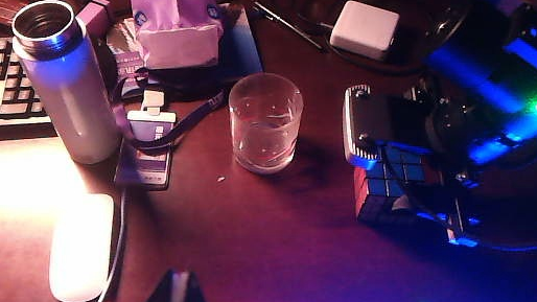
Operator: Find a cube and give the pixel.
Robot: (380, 193)
